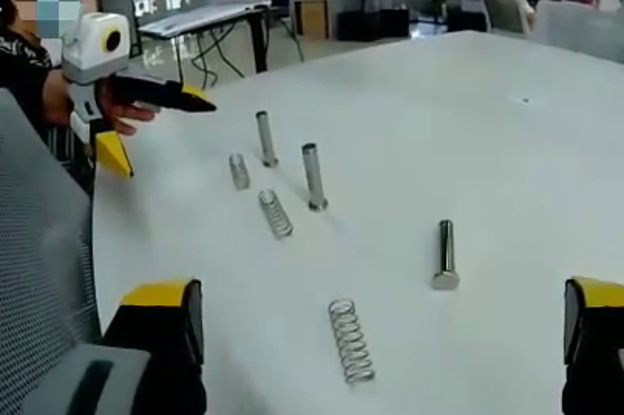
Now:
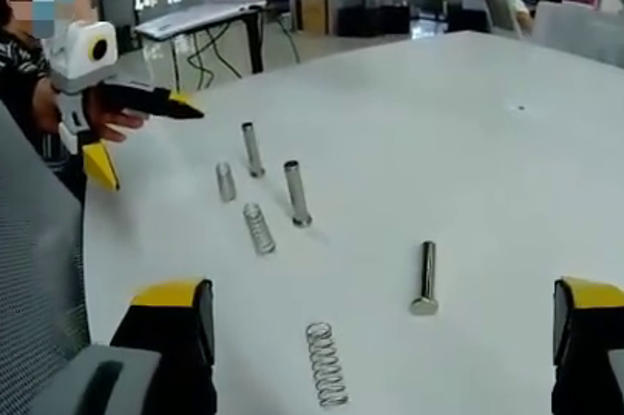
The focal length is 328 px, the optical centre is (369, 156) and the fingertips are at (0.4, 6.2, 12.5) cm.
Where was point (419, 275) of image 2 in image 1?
[438, 251]
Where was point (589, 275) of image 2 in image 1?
[598, 273]
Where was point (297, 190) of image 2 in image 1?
[314, 174]
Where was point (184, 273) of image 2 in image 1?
[191, 264]
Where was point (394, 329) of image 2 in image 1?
[416, 304]
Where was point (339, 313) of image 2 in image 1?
[360, 292]
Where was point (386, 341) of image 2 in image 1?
[409, 317]
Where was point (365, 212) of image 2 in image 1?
[380, 196]
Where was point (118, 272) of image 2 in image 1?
[127, 263]
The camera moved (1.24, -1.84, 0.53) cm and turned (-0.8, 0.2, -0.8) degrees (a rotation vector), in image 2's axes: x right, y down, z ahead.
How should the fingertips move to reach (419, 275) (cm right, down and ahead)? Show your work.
Match in image 1: (438, 251)
Lens distortion: small
Without the rotation = (438, 251) rotated by (0.8, -0.2, 0.8) degrees = (435, 247)
Shift in y = 247 − 275 = -28 px
Pixels from centre = 247 − 156 = 91 px
Depth = (focal length × move down − pixels from centre × move ahead) ÷ shift = (328 × (-1.84) − 91 × 0.53) ÷ (-28) = (-603.52 − 48.23) ÷ (-28) = -651.75 ÷ (-28) = 23.3 cm
Right of the camera ≈ 3.7 cm
Down from the camera ≈ 9.0 cm
Offset = (right, down, depth) − fingertips = (3.7, 9.0, 23.3) − (0.4, 6.2, 12.5) = (3.3, 2.8, 10.8) cm
Would the fingertips close on that exact spot? no
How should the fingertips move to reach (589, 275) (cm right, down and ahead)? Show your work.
Match in image 1: (598, 273)
Lens distortion: too large to triangulate
Depth by eye ≈ 21.2 cm
Right of the camera ≈ 18.1 cm
Down from the camera ≈ 9.9 cm
Offset = (right, down, depth) − fingertips = (18.1, 9.9, 21.2) − (0.4, 6.2, 12.5) = (17.7, 3.7, 8.7) cm
Would the fingertips close on that exact spot? no
